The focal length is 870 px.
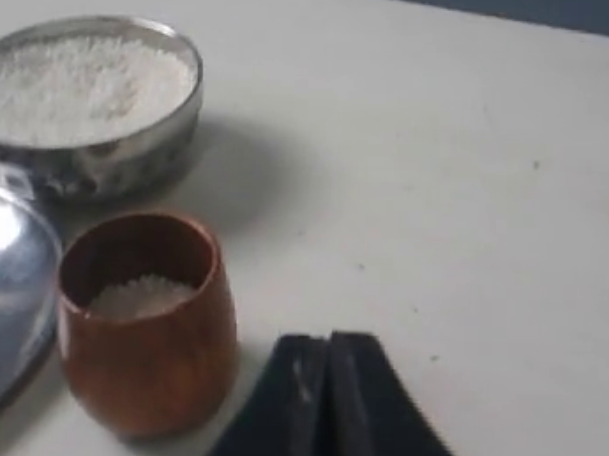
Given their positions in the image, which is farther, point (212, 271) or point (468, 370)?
point (468, 370)

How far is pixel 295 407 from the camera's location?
9.5cm

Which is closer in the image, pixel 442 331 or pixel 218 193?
pixel 442 331

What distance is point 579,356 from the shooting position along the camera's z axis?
16.61 inches

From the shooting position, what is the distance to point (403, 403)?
0.097 metres

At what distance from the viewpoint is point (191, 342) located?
1.161 feet

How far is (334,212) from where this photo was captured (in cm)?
50.5

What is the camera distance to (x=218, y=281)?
0.362 metres

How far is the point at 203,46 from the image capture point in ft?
2.143

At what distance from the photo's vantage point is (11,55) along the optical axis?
52.8 cm

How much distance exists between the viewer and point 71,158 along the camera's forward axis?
0.454 meters

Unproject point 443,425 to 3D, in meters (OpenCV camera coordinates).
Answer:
(0.062, 0.088, 0.395)

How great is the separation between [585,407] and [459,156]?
0.192 m

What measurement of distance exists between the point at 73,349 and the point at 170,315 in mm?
45

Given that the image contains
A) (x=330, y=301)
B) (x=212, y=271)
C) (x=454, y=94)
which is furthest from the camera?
(x=454, y=94)

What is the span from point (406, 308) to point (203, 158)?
0.175m

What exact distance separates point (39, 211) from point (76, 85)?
0.267 feet

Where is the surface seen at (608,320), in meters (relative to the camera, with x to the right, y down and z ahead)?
(0.153, 0.046, 0.439)

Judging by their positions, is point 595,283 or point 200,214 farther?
point 200,214

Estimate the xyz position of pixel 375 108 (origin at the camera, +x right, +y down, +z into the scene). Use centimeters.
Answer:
(4.8, -8.1, 58.5)

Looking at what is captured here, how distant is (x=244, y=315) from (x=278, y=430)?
1.176 ft

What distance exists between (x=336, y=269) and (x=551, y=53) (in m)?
0.278

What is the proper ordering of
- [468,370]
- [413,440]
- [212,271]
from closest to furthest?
[413,440] → [212,271] → [468,370]
